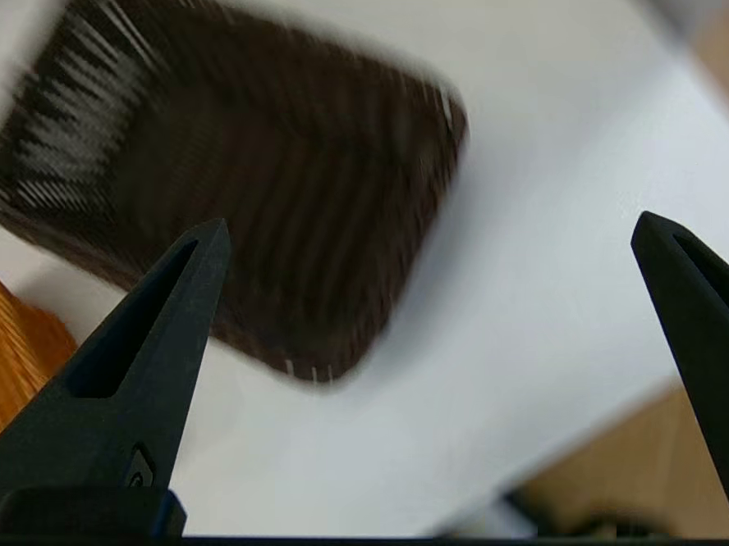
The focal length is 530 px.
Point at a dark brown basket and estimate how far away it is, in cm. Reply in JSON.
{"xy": [199, 114], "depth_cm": 44.5}
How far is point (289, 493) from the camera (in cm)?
41.2
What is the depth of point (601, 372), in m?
0.39
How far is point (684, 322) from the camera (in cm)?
10.3
